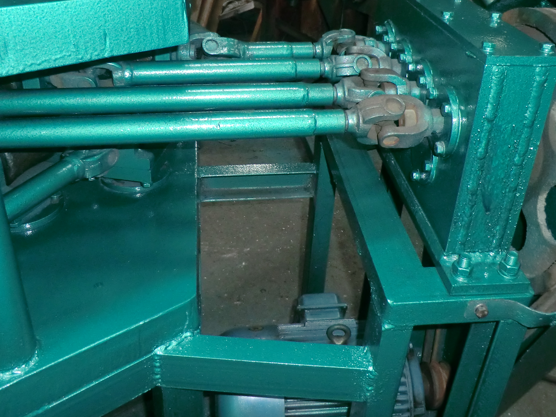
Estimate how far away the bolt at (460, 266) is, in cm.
73.0
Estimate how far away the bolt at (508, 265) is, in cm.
73.8
